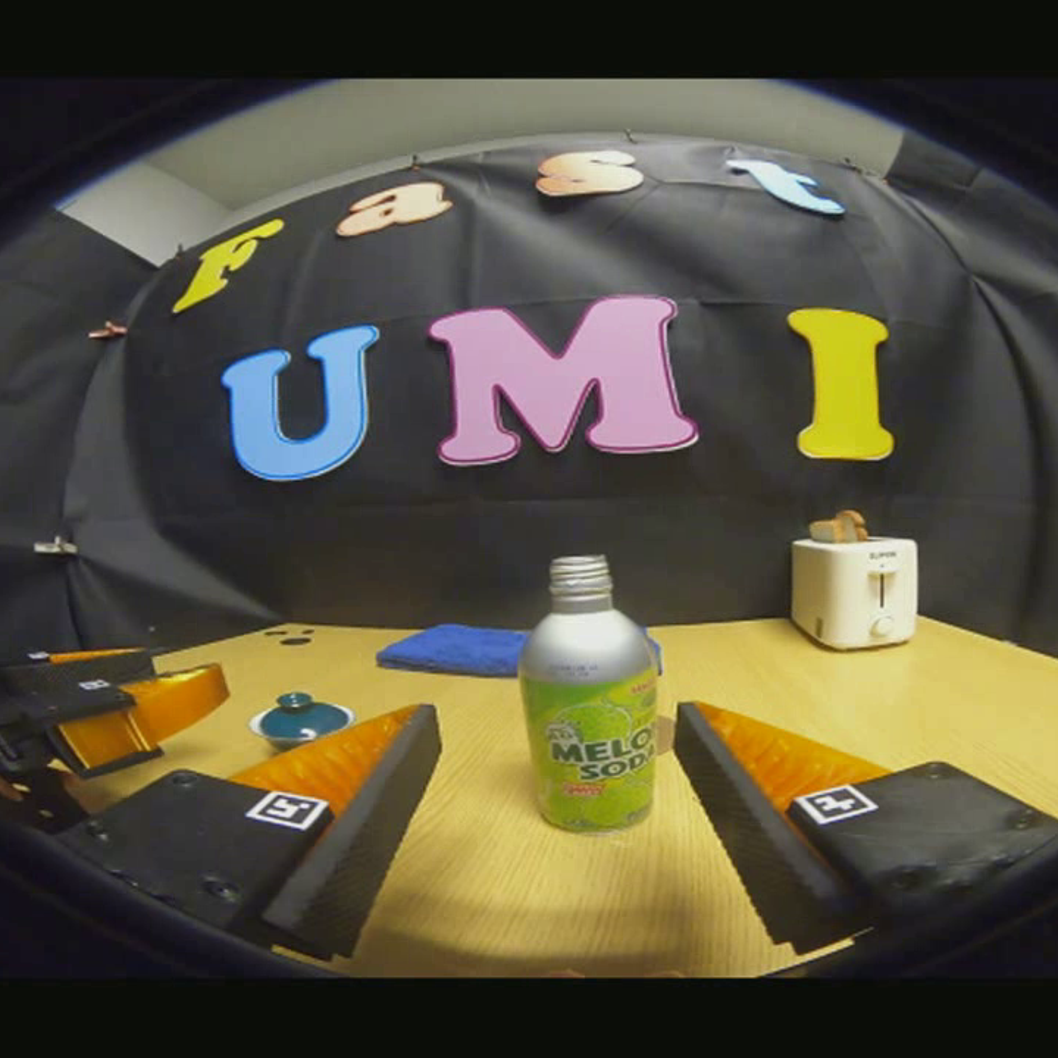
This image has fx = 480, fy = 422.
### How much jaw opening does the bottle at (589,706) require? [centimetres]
Approx. 6.3 centimetres

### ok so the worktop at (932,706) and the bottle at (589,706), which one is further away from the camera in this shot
The worktop

